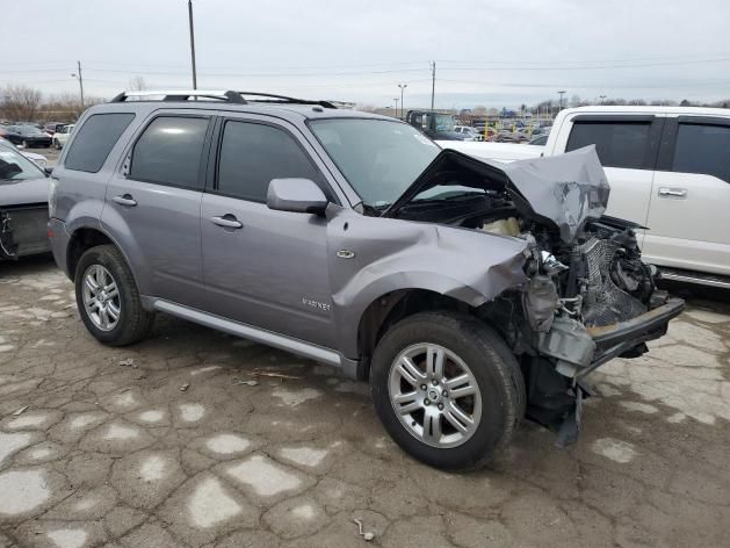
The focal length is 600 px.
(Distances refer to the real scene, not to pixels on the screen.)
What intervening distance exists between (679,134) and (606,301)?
3318 millimetres

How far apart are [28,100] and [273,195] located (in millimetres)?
91073

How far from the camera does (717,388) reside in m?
4.14

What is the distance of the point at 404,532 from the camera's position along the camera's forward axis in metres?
2.63

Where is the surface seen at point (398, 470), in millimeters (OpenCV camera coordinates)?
(174, 1017, 3085)

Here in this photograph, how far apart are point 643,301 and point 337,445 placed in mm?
2045

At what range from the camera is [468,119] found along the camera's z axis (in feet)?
208

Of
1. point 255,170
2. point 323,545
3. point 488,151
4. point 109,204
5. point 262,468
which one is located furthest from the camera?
point 488,151

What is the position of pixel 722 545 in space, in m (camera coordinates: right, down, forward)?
(1.55, 1.17, 2.59)

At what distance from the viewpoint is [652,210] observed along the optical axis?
5.87 m

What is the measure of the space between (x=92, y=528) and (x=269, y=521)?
0.77 m

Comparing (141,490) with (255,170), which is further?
(255,170)

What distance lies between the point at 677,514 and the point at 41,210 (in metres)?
6.87

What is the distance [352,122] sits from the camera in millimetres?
4011

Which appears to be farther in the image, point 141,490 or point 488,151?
point 488,151

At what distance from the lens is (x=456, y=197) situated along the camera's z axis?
371 cm

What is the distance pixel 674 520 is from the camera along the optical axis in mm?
2737

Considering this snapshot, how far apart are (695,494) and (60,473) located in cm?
317

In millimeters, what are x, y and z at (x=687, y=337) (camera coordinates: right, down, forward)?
(2774, 544, 5137)

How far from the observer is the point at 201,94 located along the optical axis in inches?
167

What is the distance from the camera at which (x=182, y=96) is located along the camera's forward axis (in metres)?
4.41

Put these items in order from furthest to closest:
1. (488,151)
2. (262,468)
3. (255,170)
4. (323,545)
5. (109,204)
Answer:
(488,151) > (109,204) > (255,170) > (262,468) > (323,545)
